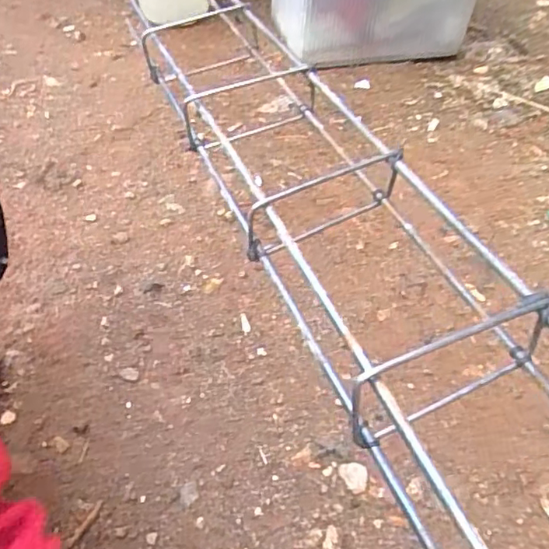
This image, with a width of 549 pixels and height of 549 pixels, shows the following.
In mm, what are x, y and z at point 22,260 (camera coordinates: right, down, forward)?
(-312, -17, 689)

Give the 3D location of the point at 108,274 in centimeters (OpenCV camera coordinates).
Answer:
(-20.2, 0.0, 68.2)

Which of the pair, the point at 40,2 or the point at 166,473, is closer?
the point at 166,473

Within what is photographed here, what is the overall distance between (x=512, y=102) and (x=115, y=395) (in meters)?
0.788

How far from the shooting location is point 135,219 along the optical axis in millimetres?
756

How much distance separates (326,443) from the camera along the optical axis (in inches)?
21.66

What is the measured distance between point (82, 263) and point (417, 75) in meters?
0.660

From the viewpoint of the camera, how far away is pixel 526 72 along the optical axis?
1020 mm

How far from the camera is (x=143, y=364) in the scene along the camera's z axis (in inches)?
23.70

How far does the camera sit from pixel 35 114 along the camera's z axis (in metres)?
0.927

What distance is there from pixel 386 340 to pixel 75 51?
2.771 ft

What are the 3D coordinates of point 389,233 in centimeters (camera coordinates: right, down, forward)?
(14.3, -5.1, 72.3)

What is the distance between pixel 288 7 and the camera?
1.042 metres

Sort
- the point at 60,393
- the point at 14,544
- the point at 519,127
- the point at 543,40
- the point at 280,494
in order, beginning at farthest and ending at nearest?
1. the point at 543,40
2. the point at 519,127
3. the point at 60,393
4. the point at 280,494
5. the point at 14,544

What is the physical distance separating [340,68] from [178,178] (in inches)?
15.34

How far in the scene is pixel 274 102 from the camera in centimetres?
93.2

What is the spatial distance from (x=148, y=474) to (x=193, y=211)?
1.181 feet

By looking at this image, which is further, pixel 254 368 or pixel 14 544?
pixel 254 368

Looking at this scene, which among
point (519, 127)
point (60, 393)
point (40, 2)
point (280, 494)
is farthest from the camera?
point (40, 2)

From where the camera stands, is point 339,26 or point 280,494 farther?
point 339,26

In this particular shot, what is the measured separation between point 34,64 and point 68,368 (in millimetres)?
716

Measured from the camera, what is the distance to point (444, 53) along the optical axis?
1.043 m

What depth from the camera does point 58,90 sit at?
0.984 meters
